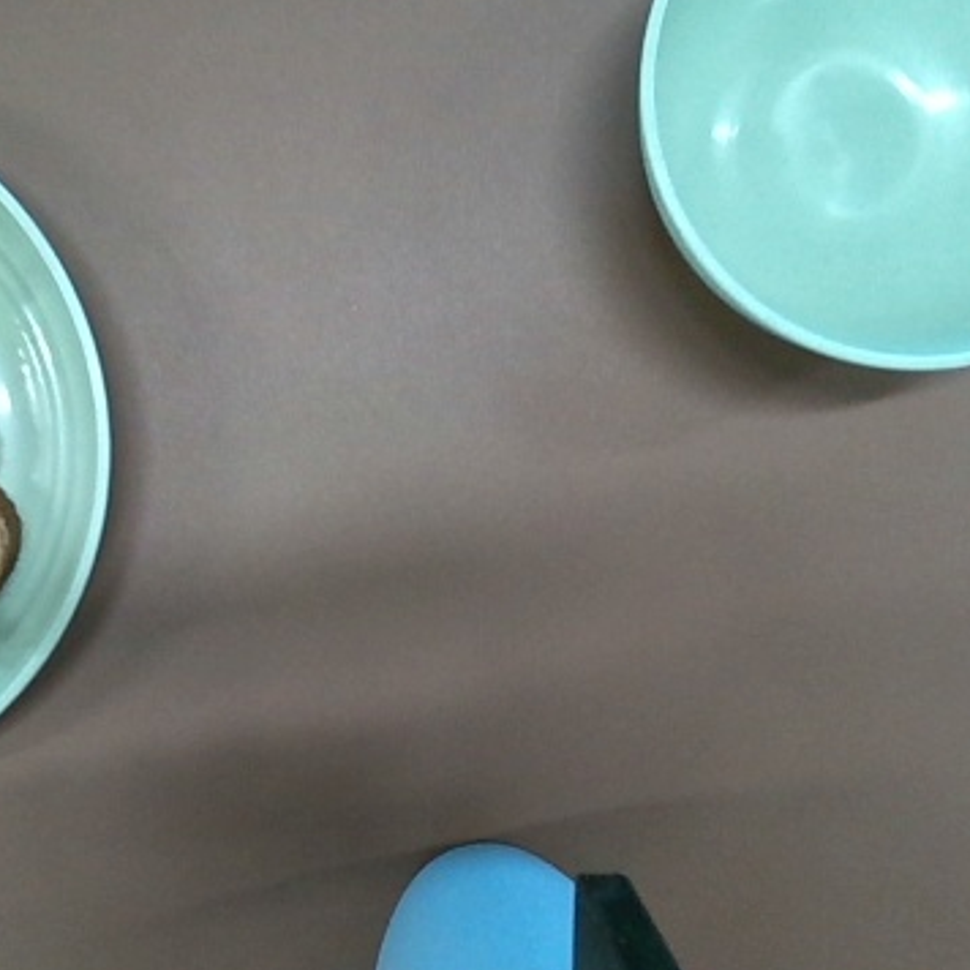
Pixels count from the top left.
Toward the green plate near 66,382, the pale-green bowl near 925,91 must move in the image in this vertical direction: down.
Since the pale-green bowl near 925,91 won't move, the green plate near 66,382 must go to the right in the image to meet it.
